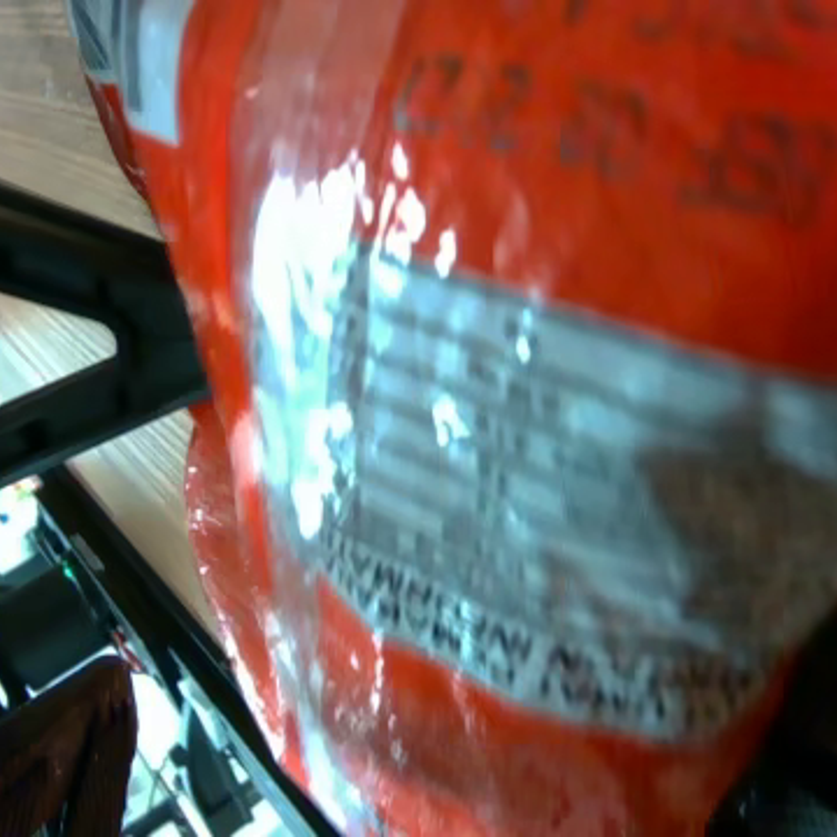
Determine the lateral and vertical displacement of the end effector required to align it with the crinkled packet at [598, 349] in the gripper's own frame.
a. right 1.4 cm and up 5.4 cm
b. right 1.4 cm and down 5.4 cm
a.
